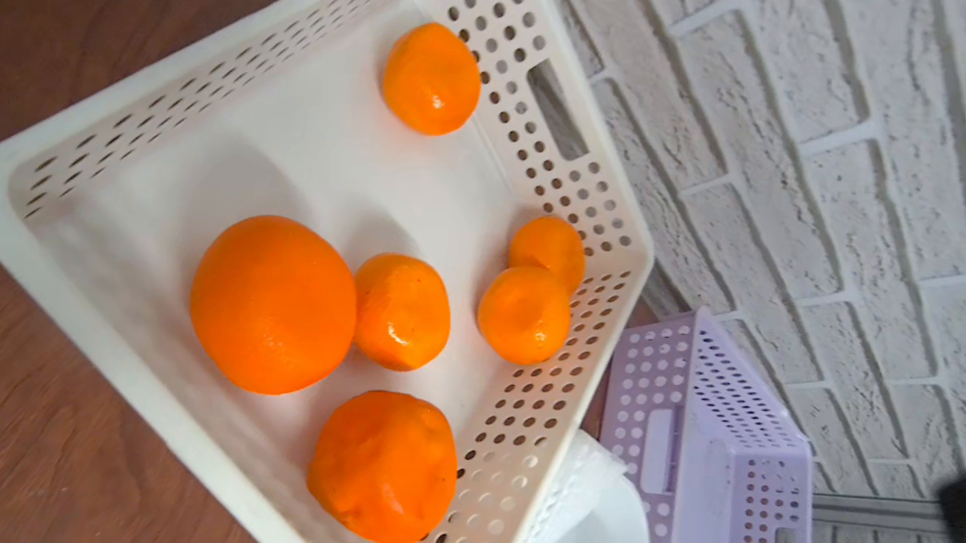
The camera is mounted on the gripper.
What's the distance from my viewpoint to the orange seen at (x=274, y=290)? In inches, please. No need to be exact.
Measured from the camera, the orange seen at (x=274, y=290) is 9 in away.
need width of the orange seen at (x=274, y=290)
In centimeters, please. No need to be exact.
The physical width of the orange seen at (x=274, y=290) comes out to 7 cm.
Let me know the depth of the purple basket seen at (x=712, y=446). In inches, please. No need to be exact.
Relative to the camera, the purple basket seen at (x=712, y=446) sits at a depth of 25 in.
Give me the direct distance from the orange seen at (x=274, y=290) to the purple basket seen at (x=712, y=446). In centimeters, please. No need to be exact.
The distance from the orange seen at (x=274, y=290) to the purple basket seen at (x=712, y=446) is 60 cm.
